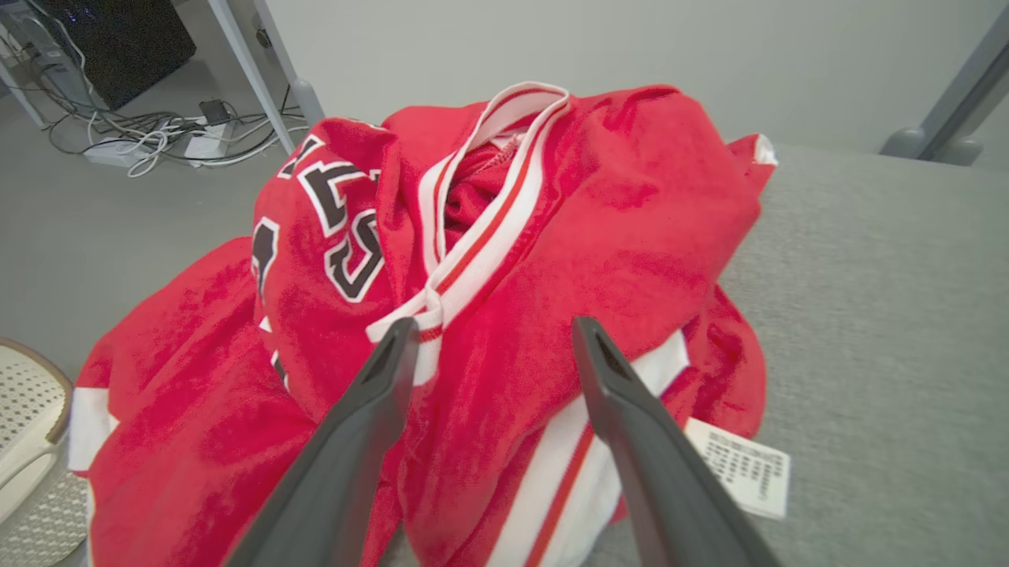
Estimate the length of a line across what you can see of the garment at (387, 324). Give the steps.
Actual span ≈ 28.7 cm
Edge pixels: (118, 325), (746, 323)
Span in pixels = √((746 - 118)² + (325 - 323)²) = 628 px
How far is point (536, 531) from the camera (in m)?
0.099
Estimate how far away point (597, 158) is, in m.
0.156
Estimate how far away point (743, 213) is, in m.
0.141
